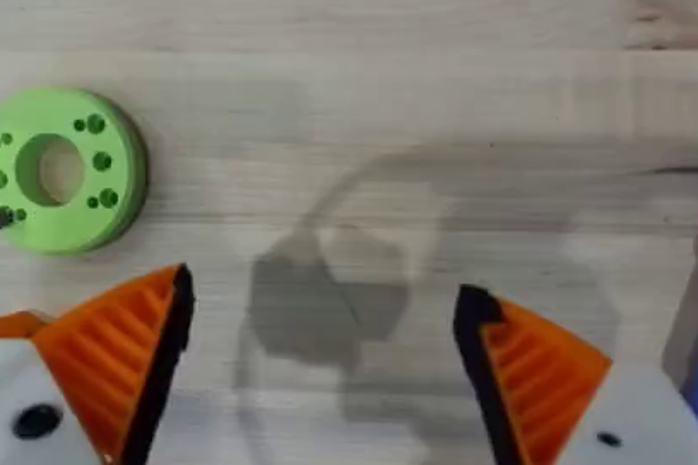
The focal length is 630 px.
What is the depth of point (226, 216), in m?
0.34
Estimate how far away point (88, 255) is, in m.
0.34
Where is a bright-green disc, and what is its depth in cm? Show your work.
Location: (45, 115)
Opposite edges: (59, 89), (59, 253)
Size in the image = 253 - 89 = 164 px
Physical size ≈ 8.4 cm
Depth = focal length * physical size / size in the image = 630 * 8.4 / 164 = 32.3 cm
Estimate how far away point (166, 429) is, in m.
0.35
